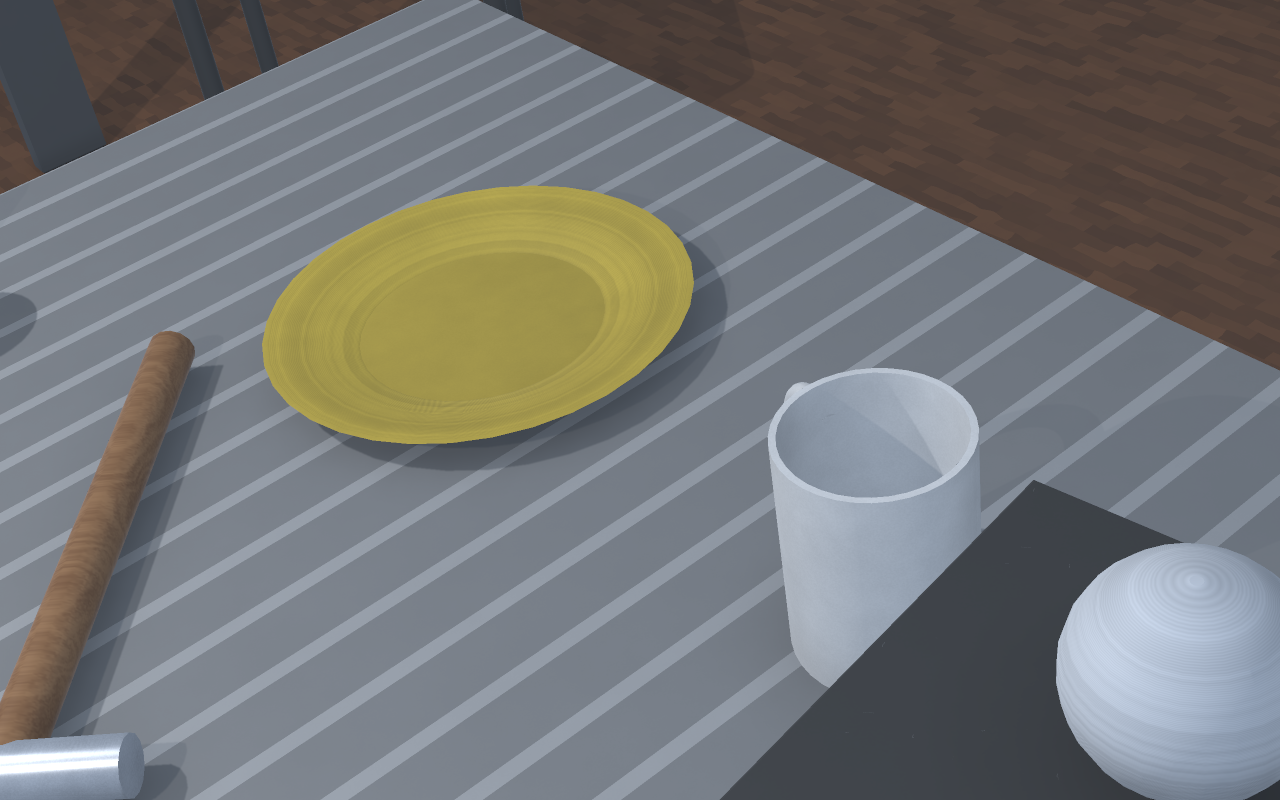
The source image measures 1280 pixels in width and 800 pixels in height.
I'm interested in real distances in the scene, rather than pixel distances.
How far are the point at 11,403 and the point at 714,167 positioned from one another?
422mm

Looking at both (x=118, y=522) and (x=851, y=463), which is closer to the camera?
(x=851, y=463)

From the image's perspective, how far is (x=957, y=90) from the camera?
2.52 metres

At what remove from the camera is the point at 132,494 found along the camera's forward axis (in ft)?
2.79

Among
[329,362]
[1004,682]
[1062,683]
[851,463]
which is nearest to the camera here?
[1062,683]

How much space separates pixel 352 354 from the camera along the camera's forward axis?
93.7 cm

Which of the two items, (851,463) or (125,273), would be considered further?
(125,273)

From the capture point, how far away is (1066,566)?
45.3cm

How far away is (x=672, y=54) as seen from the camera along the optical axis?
272.9 cm

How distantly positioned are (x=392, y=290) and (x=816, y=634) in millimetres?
384

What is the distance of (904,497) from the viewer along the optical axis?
640 millimetres

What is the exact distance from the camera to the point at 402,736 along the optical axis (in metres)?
0.73

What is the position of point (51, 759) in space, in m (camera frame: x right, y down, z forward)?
(-0.238, 0.145, 0.709)

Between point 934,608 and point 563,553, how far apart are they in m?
0.37

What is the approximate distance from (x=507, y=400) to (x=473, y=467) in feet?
0.14

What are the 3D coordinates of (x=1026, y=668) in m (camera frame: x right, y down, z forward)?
(0.094, 0.066, 0.428)

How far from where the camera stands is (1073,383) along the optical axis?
33.29 inches
